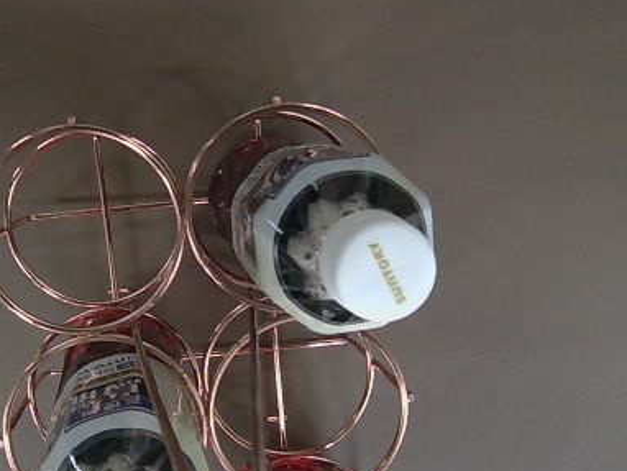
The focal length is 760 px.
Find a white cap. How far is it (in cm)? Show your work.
Location: (375, 261)
Opposite edges: (328, 228), (424, 300)
Size in pixels = √((424 - 328)² + (300 - 228)²) = 120 px
True size ≈ 3.7 cm
Depth = focal length · true size / size in pixels = 760 · 3.7 / 120 = 23.4 cm
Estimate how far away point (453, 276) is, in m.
0.43
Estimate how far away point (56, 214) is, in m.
0.44
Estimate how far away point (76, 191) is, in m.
0.44
